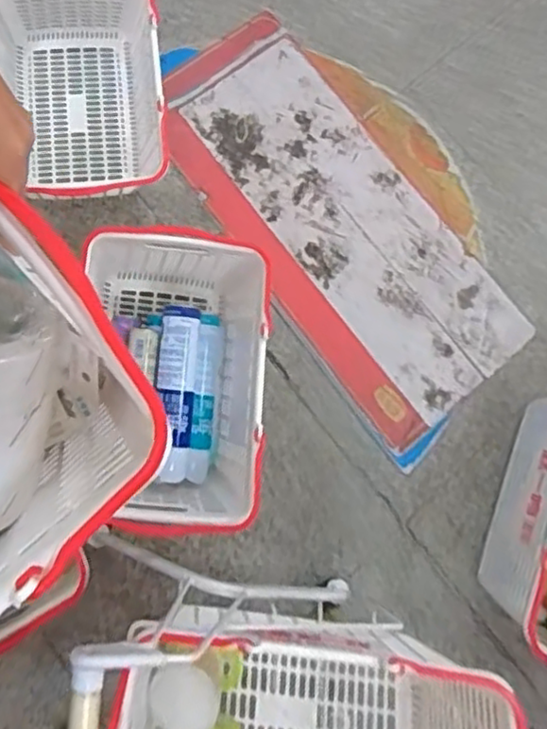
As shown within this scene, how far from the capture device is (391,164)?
140.9 cm

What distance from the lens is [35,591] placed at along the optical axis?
17.85 inches

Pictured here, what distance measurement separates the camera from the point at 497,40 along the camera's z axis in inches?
57.13

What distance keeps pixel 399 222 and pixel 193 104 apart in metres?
0.488

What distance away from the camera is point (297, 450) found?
1360mm

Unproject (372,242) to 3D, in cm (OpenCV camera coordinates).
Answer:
(19.6, -26.0, 139.9)

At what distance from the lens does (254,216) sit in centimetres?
134.1

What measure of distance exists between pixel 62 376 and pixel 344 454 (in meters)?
0.885

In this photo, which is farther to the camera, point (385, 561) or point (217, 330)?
point (385, 561)

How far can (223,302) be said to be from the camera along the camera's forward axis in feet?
4.380

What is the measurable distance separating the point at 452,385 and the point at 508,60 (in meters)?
0.713

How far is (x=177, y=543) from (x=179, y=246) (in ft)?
1.747

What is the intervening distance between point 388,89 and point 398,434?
708 millimetres

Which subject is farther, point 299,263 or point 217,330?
point 299,263

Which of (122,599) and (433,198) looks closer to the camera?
(122,599)

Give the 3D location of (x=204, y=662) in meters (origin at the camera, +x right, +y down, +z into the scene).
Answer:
(-0.107, 0.388, 1.039)

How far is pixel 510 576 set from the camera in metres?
1.276

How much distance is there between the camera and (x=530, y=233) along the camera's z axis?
1464 mm

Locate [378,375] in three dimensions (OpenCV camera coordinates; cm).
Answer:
(19.2, 0.3, 139.8)

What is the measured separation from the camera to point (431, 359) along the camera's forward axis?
1425mm

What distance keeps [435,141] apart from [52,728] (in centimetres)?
130.5
